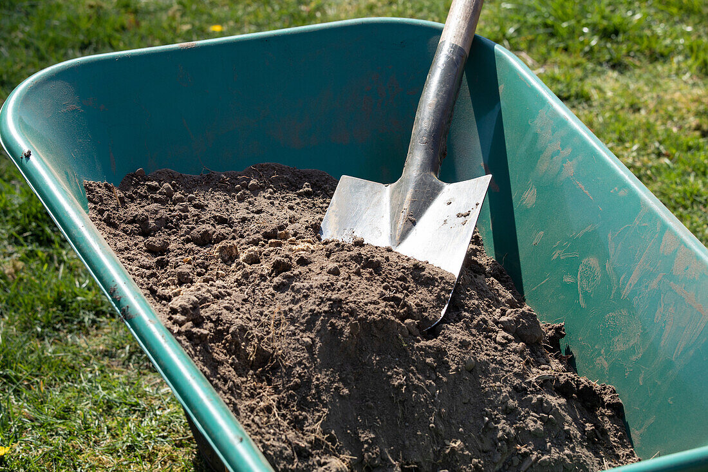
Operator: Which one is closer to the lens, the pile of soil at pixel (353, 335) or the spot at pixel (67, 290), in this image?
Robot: the pile of soil at pixel (353, 335)
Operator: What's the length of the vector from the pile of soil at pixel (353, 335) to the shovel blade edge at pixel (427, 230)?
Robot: approx. 23.0 centimetres
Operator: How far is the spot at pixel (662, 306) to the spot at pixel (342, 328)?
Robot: approx. 36.7 centimetres
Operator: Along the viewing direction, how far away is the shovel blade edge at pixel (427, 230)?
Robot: approx. 107.7 centimetres
